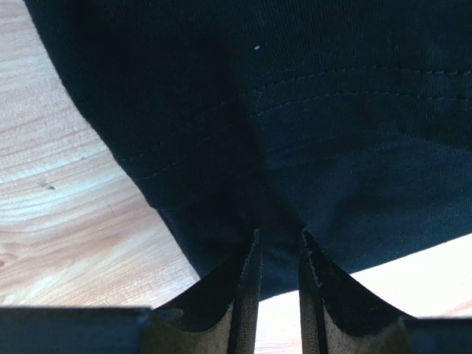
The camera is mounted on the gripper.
<question>How far to the left or right of where the gripper is pointing is the black cloth at (405, 104)?</question>
<answer>right by 1.7 inches</answer>
<question>How far does the black cloth at (405, 104) lie from the point of view of this shot?</question>
<answer>5.2 inches</answer>
